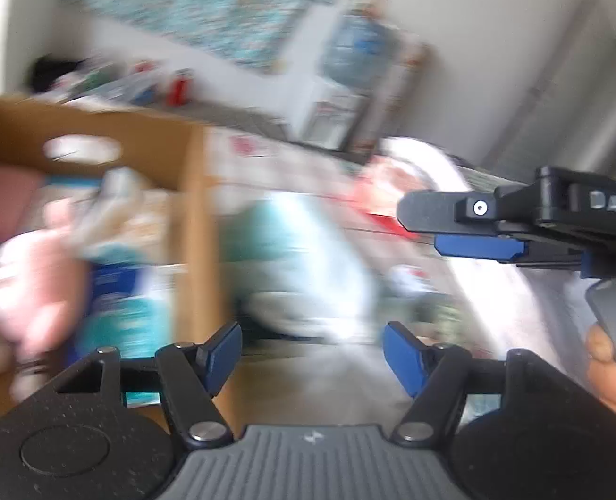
**Question:** The packets at [130, 255] vs pixel [246, 105], which is nearer the lens?
[1] pixel [246, 105]
[2] the packets at [130, 255]
**Answer:** 2

**Question:** The pink plush toy at [33, 283] vs pixel [65, 39], which is nearer the lens?
[1] the pink plush toy at [33, 283]
[2] pixel [65, 39]
**Answer:** 1

**Question:** Pixel [505, 301] vs pixel [197, 72], which is nearer the lens?
[1] pixel [197, 72]
[2] pixel [505, 301]
**Answer:** 2

**Question:** Pixel [192, 66] vs pixel [361, 398], which is nearer the lens?
[1] pixel [192, 66]
[2] pixel [361, 398]
**Answer:** 2

**Question:** Tell me how far into the scene pixel [552, 4] sits, measured from the camera.
[1] 13.5 ft
[2] 8.2 ft
[3] 5.0 ft
[4] 22.0 ft
**Answer:** 3

**Question:** How far from pixel [65, 39] is the packets at [130, 255]?
[1] 26.3 ft
[2] 5.9 ft
[3] 55.5 ft
[4] 12.4 ft
**Answer:** 2

